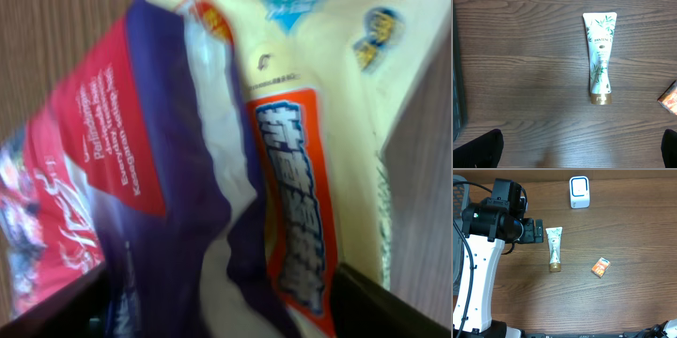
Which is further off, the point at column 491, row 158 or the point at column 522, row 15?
The point at column 522, row 15.
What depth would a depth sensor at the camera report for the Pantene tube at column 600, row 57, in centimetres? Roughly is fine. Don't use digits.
Thirty-four centimetres.
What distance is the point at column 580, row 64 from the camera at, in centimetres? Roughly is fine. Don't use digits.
Thirty-seven centimetres.
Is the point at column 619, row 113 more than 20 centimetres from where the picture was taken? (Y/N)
Y.
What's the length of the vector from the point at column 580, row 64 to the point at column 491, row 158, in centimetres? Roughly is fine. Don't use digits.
Thirty-one centimetres.
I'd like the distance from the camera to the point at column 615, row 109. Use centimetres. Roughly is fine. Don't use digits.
Thirty-eight centimetres.
